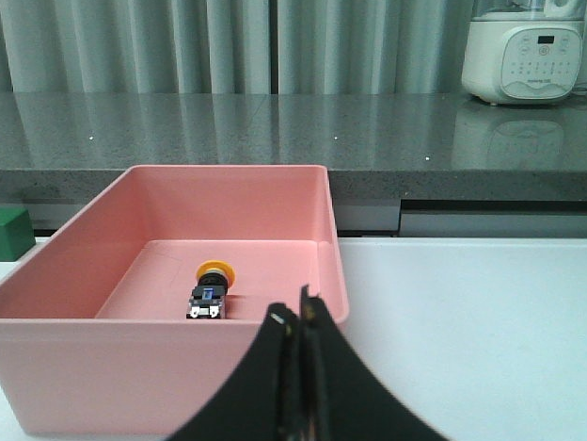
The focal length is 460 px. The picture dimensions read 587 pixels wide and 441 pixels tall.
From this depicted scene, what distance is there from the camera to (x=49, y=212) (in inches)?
23.72

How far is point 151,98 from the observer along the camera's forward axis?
106.1cm

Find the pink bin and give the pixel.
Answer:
(104, 372)

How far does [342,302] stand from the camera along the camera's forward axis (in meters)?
0.298

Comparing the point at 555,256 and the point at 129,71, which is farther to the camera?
the point at 129,71

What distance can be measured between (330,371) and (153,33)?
1.190 m

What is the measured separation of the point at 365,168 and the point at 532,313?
24.3 cm

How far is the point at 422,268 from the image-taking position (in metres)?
0.538

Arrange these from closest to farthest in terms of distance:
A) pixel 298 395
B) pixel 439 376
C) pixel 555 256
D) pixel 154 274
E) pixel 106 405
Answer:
pixel 298 395
pixel 106 405
pixel 439 376
pixel 154 274
pixel 555 256

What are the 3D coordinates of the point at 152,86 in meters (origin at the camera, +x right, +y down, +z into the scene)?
(-0.353, -0.336, 1.156)

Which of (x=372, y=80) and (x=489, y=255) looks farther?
(x=372, y=80)

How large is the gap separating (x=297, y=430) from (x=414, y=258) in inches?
19.70

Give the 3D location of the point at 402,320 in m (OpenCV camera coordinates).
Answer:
(0.104, 0.096, 0.448)

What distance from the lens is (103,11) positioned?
111.2 centimetres

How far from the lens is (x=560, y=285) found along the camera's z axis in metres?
0.505

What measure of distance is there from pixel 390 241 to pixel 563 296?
0.197 m

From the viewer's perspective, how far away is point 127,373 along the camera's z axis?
0.298 meters

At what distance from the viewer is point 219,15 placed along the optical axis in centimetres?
109.0
